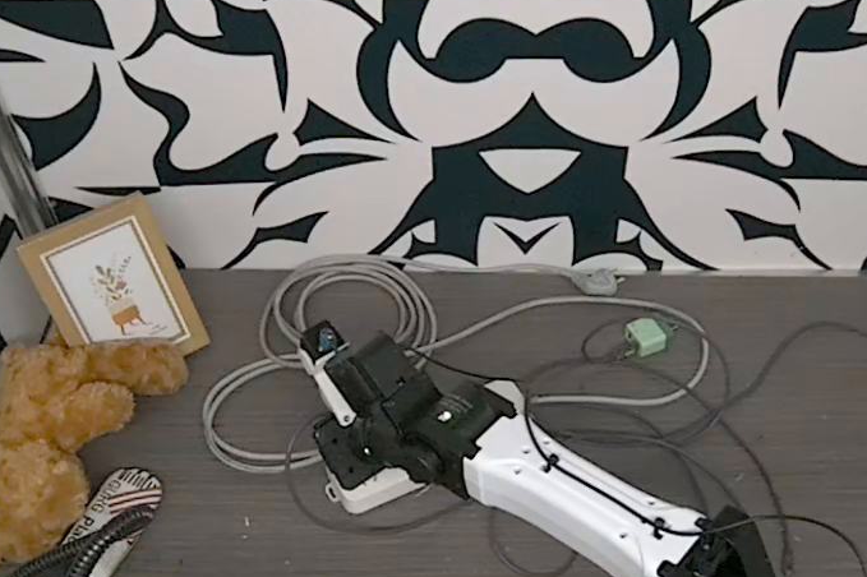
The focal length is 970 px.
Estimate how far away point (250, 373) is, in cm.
111.6
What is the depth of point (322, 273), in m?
1.211
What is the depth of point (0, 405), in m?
0.991
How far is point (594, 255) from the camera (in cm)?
125.8
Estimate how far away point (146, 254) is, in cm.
107.5
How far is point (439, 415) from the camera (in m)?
0.746
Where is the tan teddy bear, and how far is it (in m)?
(31, 479), 0.936 m
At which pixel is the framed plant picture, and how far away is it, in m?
(107, 278), 1.067 m
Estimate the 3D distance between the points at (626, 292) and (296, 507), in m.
0.514
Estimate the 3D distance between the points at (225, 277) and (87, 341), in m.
0.227
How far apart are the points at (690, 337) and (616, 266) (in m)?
0.139
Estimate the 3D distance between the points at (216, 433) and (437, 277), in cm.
34.7
